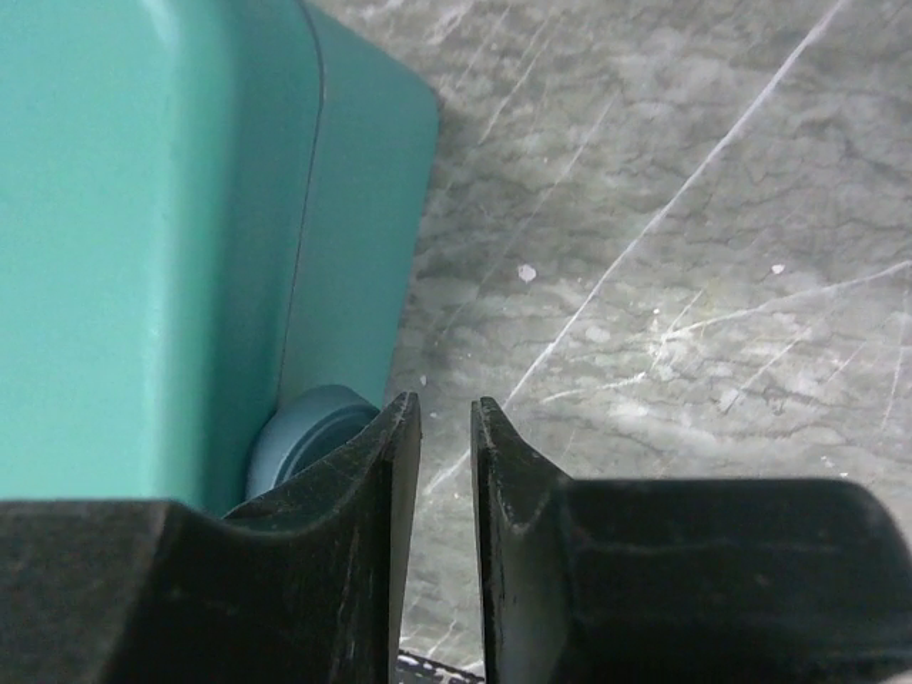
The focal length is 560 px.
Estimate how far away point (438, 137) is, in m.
0.224
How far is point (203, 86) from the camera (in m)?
0.083
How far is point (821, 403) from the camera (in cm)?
22.9
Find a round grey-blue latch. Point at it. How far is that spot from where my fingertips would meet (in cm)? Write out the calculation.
Where the fingertips would meet: at (455, 401), depth ≈ 14.9 cm
Round grey-blue latch: at (307, 428), depth ≈ 11.8 cm
Ahead = object depth - fingertip depth = 11.8 - 14.9 = -3.1 cm
Right of the fingertips ≈ -3.0 cm
Down from the fingertips ≈ 0.2 cm
Distance = sqrt(ahead^2 + right^2 + down^2) = sqrt((-3.1)^2 + (-3.0)^2 + 0.2^2) = 4.3 cm
